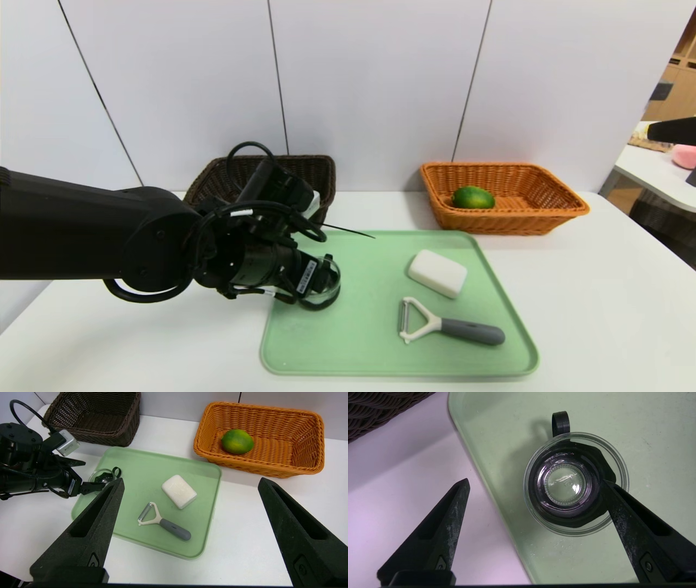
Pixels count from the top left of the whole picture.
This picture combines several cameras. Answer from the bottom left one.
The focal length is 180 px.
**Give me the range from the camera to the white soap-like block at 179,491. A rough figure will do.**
approximately 0.46 m

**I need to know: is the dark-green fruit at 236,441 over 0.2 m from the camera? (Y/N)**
Y

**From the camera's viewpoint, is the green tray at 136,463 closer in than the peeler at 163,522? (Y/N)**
N

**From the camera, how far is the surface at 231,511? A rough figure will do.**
approximately 0.45 m

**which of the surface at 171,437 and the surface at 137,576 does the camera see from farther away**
the surface at 171,437

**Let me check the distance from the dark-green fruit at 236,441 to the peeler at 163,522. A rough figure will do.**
approximately 0.28 m

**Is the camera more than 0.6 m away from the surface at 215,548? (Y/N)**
N

